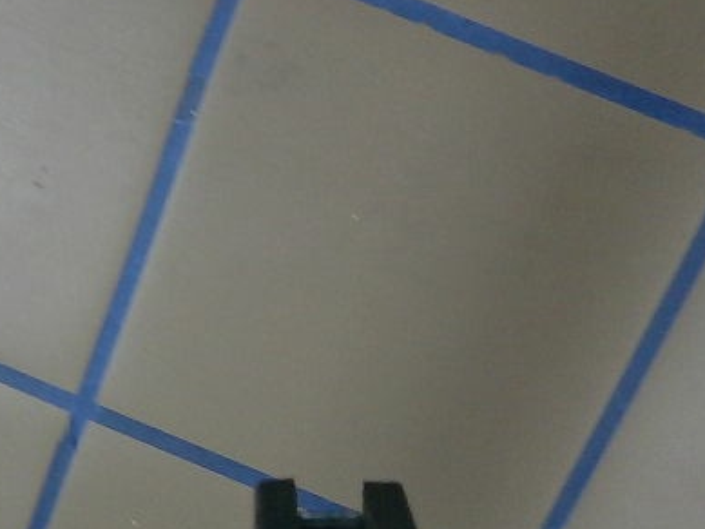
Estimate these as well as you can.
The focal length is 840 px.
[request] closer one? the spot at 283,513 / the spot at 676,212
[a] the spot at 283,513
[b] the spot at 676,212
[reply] [a]
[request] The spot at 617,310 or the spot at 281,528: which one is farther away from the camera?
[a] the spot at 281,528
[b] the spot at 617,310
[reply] [b]
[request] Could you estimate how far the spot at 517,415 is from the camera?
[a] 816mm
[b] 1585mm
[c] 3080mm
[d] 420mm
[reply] [d]
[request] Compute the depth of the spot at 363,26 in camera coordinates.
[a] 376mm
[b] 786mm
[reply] [a]
